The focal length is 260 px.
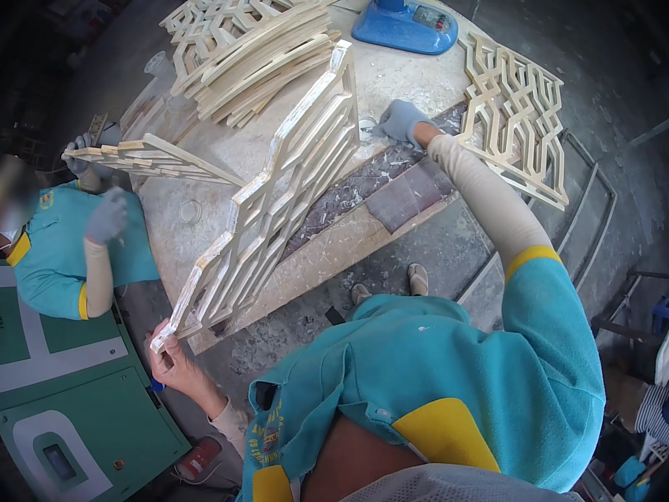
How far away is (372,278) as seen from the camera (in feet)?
4.497

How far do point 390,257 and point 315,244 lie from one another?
2.854 ft

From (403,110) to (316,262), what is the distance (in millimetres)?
351

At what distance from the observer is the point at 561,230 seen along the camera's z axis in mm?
1117

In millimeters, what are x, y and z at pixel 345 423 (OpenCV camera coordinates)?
(10, 147, 183)

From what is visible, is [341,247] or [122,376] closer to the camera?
[341,247]

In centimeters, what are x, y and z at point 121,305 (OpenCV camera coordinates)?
(-206.9, 51.3, 181.0)

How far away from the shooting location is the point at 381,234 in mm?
521

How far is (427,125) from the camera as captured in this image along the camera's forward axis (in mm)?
355

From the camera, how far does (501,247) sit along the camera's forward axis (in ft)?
0.979

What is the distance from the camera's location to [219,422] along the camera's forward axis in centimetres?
29.1

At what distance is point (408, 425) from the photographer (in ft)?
0.430

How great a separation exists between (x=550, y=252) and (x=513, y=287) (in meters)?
0.066

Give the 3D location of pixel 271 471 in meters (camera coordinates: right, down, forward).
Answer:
(-0.050, 0.176, 0.143)

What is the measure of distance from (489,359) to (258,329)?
1.516 metres

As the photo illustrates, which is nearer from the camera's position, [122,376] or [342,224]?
[342,224]

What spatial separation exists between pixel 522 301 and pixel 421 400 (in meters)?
0.143

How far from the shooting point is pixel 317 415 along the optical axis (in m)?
0.185

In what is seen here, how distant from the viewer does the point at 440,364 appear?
7.60 inches

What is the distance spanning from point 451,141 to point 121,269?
879mm
